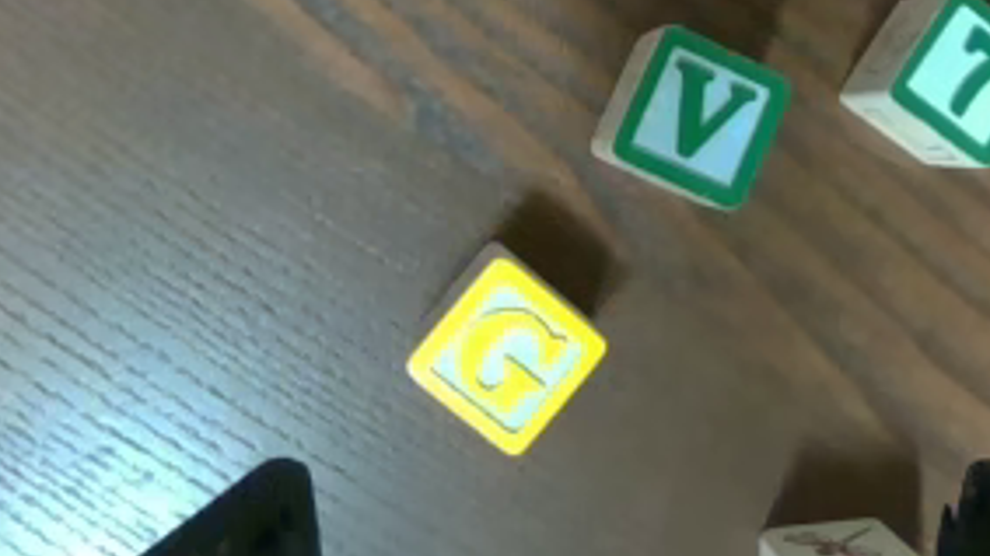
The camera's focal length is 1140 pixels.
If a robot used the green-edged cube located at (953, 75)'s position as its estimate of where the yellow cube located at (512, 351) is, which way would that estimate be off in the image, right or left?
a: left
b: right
b
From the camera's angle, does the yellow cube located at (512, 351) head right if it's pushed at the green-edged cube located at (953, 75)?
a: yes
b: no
a
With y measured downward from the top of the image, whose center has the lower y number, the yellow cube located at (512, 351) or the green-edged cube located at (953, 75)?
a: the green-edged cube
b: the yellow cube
a
